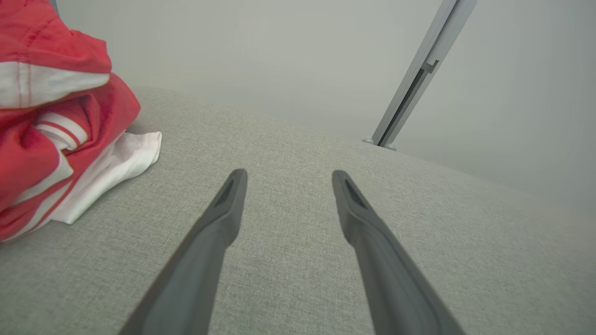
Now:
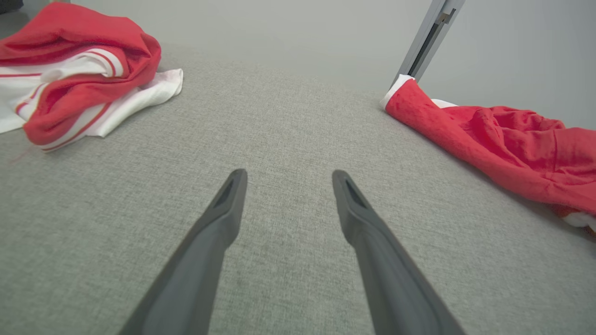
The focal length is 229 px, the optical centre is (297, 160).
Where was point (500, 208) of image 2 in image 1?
[475, 295]
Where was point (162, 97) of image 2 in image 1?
[137, 171]
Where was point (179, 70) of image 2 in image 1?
[158, 134]
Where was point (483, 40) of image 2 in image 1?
[464, 90]
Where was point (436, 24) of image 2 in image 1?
[421, 70]
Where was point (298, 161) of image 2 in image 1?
[273, 249]
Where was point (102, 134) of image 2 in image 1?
[70, 221]
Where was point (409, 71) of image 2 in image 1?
[395, 114]
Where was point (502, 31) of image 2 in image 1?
[482, 82]
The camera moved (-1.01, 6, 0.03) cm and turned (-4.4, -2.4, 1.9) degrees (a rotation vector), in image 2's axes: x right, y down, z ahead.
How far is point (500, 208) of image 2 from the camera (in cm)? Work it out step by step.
In image 1: (475, 295)
Lens distortion: too large to triangulate
Depth ≈ 20.4 cm
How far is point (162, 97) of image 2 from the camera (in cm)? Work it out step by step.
In image 1: (137, 171)
Lens distortion: small
With the camera's turn undone = (137, 171) rotated by (4.4, 2.4, -1.9) degrees = (151, 158)
Shift in y = 158 - 97 = 61 px
Pixels from centre = 158 - 160 = -2 px
Depth = (focal length × move down - pixels from centre × move ahead) / shift = (229 × 6 - (-2) × 0.03) / 61 = (1374 - (-0.06)) / 61 = 1374.06 / 61 = 22.5 cm
